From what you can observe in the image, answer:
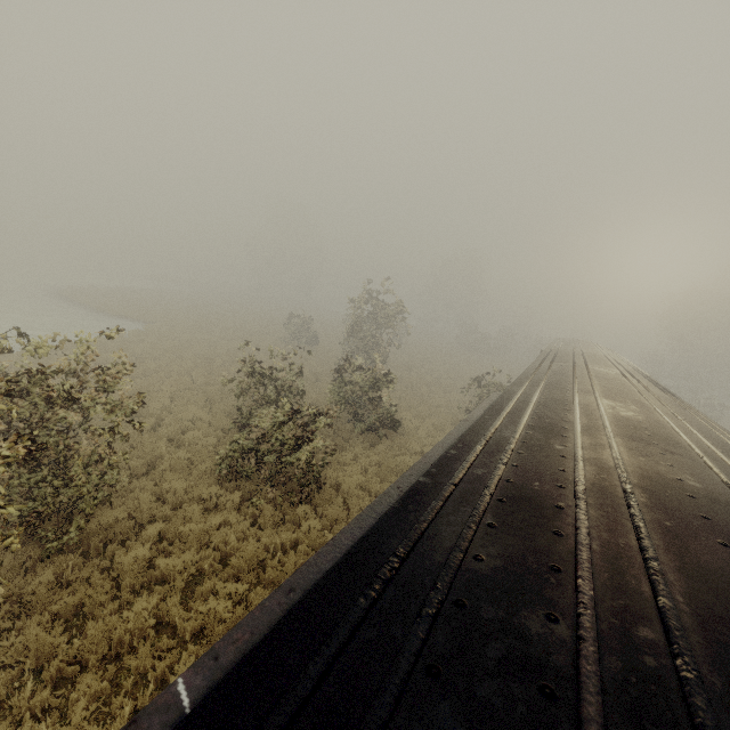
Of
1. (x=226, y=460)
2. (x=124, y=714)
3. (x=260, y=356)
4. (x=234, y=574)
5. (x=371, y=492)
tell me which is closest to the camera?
(x=124, y=714)

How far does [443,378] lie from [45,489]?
26878 millimetres

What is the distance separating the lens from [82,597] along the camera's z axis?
6465mm

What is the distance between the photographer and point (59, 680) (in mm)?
5641

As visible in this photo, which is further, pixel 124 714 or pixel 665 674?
pixel 124 714

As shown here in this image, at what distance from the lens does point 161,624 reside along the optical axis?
6.76 metres

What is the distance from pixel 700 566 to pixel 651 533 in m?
0.25

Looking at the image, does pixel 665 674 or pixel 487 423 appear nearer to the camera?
pixel 665 674

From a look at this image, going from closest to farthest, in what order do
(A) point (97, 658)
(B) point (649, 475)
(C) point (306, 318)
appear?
(B) point (649, 475) → (A) point (97, 658) → (C) point (306, 318)

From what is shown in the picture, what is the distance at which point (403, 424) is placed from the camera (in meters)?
18.5

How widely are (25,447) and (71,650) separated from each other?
147 inches

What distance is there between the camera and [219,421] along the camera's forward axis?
14.2 metres

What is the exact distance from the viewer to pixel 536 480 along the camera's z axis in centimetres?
267

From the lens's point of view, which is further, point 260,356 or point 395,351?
point 395,351

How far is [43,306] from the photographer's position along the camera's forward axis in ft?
97.2

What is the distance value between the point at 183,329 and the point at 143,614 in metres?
24.9

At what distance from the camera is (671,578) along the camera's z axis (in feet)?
5.67

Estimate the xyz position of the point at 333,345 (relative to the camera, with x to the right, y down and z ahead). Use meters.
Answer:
(-2.89, -1.84, 33.59)

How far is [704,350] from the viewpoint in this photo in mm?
32000

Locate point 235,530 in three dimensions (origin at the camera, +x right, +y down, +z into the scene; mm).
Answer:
(-3184, 4082, 8977)
